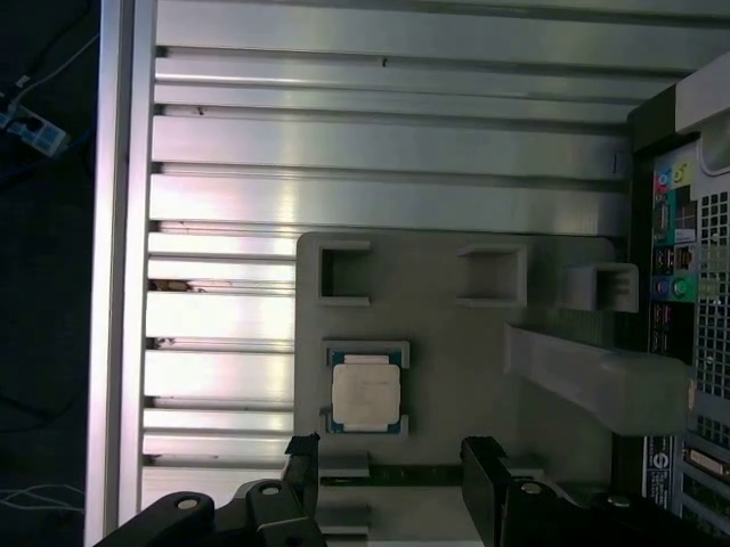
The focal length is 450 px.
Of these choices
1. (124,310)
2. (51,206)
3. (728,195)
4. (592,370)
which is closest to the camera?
(592,370)

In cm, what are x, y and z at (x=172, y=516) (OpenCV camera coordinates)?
(-3.9, 4.9, 9.1)

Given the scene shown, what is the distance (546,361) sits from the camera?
246 mm

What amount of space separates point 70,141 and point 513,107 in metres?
1.157

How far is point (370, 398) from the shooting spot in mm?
286

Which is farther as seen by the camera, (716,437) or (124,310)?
(124,310)

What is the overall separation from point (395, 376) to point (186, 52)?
0.259 meters

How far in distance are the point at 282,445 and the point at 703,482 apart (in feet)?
0.863

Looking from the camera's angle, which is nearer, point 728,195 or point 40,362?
point 728,195

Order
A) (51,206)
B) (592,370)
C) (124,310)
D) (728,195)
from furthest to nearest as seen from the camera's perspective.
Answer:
(51,206) → (124,310) → (728,195) → (592,370)

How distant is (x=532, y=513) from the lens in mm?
99

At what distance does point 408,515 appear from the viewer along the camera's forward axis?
0.303 metres

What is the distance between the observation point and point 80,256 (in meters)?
1.092

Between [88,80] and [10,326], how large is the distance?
0.633m

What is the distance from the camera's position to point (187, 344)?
305mm

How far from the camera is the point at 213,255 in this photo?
0.305 m

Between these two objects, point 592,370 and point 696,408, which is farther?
point 696,408

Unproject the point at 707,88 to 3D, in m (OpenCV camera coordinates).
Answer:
(0.180, -0.100, 0.234)

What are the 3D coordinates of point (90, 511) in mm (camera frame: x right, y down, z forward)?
(-184, 156, 299)

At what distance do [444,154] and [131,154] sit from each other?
212mm

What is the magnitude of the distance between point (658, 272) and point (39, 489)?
138.8 cm

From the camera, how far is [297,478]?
119 mm

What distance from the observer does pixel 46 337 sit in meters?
1.090
